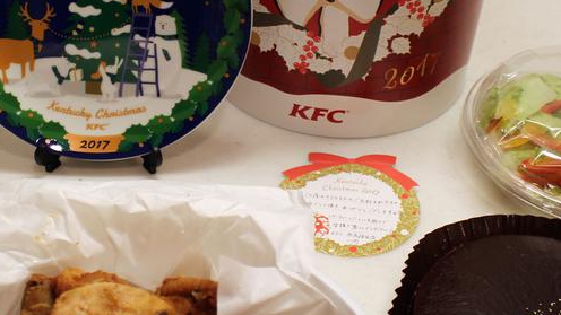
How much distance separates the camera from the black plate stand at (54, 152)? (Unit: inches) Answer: about 31.5 in
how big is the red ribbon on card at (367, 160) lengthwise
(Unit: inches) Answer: about 3.5 in
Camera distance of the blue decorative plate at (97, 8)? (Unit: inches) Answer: about 31.4 in
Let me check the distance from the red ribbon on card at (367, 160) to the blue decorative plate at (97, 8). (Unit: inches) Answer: about 7.9 in
